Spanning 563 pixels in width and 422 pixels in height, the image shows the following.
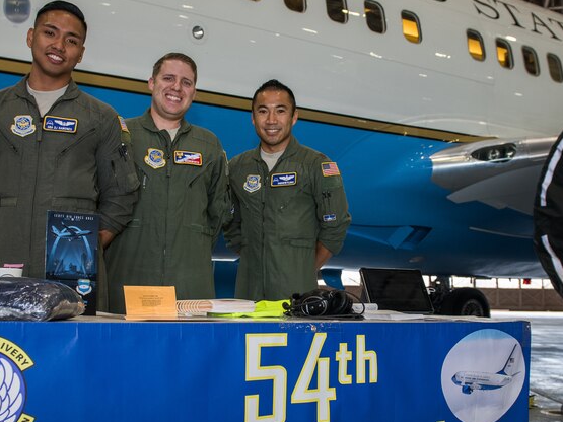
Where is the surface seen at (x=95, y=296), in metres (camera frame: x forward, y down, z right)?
(1.97, 0.23, -0.50)

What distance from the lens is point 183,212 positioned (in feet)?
10.2

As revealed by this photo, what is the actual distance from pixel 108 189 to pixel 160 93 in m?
0.52

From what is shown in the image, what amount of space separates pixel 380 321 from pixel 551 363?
22.3 ft

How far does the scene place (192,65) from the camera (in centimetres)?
308

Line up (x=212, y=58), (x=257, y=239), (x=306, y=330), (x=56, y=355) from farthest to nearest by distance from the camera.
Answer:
1. (x=212, y=58)
2. (x=257, y=239)
3. (x=306, y=330)
4. (x=56, y=355)

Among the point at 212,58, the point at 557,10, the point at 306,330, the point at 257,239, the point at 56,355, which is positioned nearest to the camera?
the point at 56,355

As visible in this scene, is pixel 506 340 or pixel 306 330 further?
pixel 506 340

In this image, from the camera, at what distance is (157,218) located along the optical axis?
121 inches

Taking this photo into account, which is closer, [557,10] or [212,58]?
[212,58]

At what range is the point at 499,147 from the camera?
17.5ft

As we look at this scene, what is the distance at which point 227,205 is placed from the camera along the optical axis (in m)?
3.37

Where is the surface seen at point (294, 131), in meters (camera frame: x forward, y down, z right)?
(5.27, -0.57, 0.09)

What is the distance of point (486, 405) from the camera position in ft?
7.08

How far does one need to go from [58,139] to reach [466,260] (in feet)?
17.7

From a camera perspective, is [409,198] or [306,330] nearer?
[306,330]

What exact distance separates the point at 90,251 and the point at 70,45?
1023mm

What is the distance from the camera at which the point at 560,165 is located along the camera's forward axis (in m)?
3.35

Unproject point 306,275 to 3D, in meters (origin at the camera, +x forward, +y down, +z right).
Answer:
(3.45, 0.31, 0.12)

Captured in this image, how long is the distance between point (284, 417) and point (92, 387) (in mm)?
487

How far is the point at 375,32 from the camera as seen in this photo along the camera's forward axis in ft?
18.8

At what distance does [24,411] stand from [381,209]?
4.76 metres

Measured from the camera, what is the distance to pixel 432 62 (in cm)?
608
